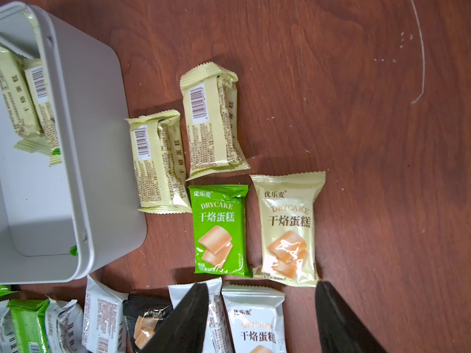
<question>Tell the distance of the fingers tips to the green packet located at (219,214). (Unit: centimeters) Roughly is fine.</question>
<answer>8 cm</answer>
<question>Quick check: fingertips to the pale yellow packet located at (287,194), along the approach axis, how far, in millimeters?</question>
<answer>65 mm</answer>
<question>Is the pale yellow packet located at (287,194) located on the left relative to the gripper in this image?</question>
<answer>nope</answer>
